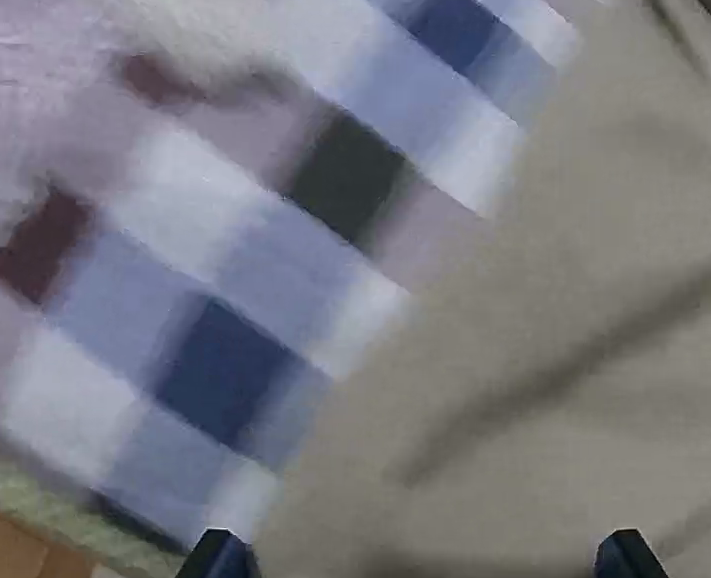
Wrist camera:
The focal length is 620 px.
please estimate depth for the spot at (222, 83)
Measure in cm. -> 12.2 centimeters
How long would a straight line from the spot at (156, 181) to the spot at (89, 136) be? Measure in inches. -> 0.7 inches
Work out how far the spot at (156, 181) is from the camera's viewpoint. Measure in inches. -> 4.6 inches
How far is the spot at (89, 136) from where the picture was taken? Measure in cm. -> 11.4 centimeters
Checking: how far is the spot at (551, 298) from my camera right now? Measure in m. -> 0.142 meters
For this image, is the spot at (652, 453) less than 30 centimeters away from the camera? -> yes
